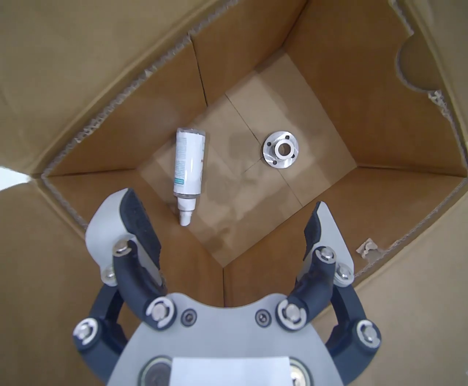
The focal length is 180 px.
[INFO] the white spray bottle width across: 38 mm
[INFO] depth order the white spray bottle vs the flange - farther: the flange
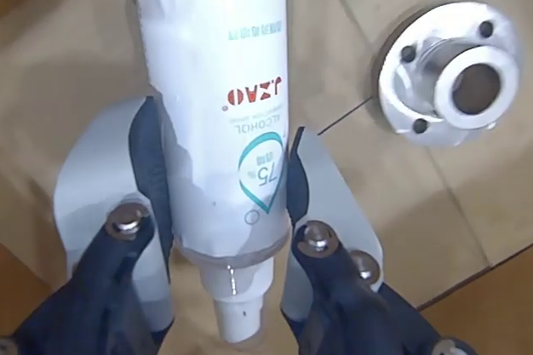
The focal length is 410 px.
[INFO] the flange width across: 49 mm
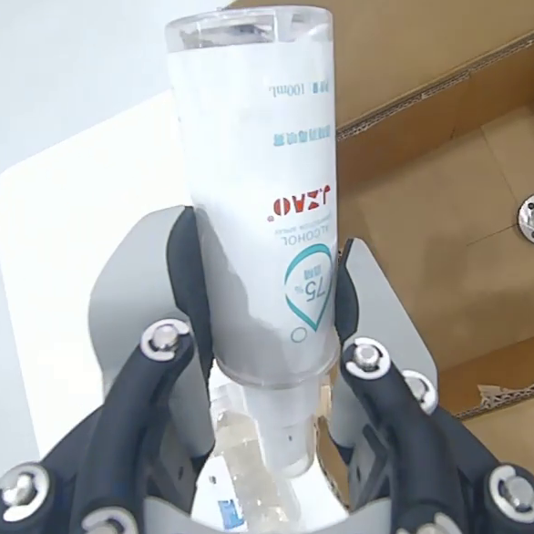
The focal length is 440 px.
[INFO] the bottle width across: 35 mm
